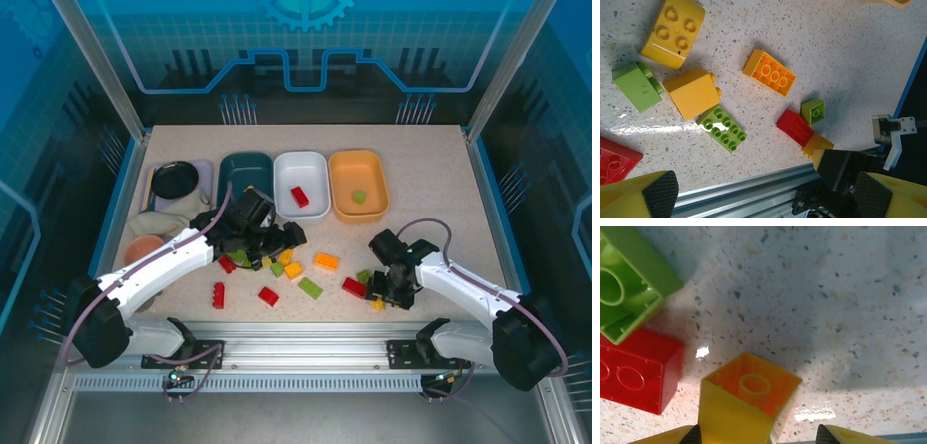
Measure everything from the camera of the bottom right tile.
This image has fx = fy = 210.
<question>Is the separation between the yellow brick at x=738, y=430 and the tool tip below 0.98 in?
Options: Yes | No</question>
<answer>Yes</answer>
